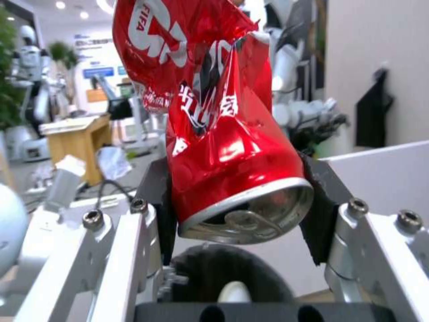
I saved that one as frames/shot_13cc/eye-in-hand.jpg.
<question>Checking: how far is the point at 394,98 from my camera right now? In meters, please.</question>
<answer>1.38 metres.</answer>
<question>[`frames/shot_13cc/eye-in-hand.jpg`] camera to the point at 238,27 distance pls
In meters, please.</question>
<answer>0.11 metres.</answer>
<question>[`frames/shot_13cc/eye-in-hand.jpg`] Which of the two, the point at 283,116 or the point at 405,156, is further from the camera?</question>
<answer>The point at 283,116.</answer>
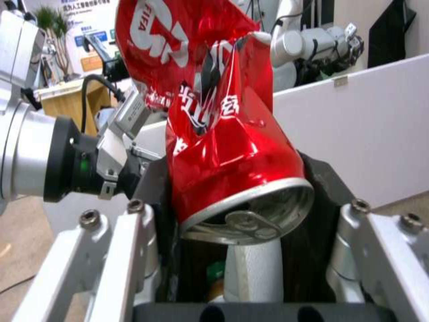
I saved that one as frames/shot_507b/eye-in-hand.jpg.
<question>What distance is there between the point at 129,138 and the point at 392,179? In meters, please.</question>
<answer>0.94 metres.</answer>
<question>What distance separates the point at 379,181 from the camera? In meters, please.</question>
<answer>0.80 metres.</answer>
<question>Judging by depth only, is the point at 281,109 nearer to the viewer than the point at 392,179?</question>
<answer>Yes.</answer>
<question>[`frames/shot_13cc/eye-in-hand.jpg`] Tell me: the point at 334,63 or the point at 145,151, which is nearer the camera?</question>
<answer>The point at 334,63.</answer>
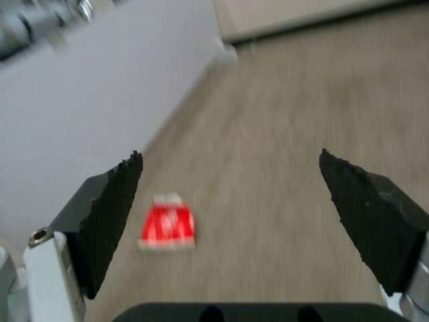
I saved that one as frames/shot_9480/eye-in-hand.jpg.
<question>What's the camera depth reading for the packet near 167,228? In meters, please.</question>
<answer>0.60 metres.</answer>
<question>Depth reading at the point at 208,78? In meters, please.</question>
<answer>1.24 metres.</answer>
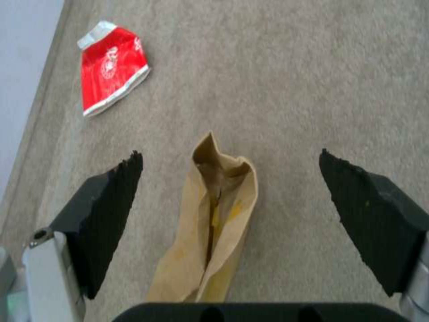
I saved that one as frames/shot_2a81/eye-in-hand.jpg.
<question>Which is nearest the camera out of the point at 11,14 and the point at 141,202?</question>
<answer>The point at 141,202.</answer>
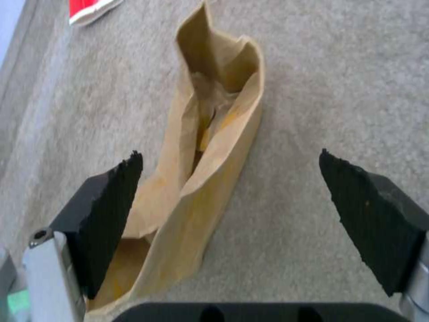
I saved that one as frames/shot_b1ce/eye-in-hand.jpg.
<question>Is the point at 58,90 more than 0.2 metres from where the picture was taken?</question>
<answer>Yes.</answer>
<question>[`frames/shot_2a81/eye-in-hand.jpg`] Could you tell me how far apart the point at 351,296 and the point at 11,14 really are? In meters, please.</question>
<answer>0.82 metres.</answer>
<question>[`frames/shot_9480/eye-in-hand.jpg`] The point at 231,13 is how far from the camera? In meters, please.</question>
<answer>1.26 metres.</answer>
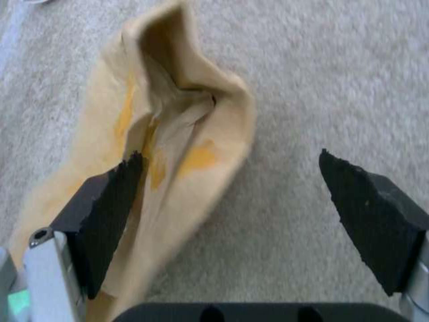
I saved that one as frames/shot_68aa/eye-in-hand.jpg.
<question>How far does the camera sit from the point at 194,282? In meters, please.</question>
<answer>0.16 metres.</answer>
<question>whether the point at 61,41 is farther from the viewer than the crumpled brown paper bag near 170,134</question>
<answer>Yes.</answer>
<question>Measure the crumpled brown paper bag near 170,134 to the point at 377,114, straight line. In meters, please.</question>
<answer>0.14 metres.</answer>
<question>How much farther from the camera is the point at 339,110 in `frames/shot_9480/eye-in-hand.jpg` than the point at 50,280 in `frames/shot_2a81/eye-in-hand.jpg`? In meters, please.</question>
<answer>0.63 metres.</answer>
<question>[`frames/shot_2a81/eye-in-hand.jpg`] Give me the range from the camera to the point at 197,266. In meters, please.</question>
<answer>0.24 metres.</answer>
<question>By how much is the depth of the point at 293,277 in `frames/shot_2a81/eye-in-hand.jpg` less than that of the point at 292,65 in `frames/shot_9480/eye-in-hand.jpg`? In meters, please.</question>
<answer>0.76 metres.</answer>
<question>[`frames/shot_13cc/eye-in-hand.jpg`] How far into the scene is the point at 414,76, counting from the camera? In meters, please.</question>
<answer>1.25 metres.</answer>
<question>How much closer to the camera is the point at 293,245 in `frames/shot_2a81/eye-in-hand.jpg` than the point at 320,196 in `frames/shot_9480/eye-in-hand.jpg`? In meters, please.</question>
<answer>0.30 metres.</answer>
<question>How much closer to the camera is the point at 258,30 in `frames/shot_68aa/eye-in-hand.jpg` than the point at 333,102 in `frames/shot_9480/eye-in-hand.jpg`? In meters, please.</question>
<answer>0.54 metres.</answer>
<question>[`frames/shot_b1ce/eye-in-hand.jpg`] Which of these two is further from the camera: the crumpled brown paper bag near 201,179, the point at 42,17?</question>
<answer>The point at 42,17.</answer>
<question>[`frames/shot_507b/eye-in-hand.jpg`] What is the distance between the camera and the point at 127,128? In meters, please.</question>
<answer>0.26 metres.</answer>
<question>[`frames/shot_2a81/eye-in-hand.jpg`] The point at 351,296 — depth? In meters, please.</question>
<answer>0.19 metres.</answer>
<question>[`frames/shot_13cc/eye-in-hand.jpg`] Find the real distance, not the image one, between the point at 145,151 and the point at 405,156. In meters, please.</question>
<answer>2.42 metres.</answer>
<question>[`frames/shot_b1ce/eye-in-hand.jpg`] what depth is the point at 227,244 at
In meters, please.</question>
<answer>0.18 metres.</answer>
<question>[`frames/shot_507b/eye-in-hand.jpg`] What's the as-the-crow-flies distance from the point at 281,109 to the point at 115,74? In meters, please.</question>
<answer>2.63 metres.</answer>
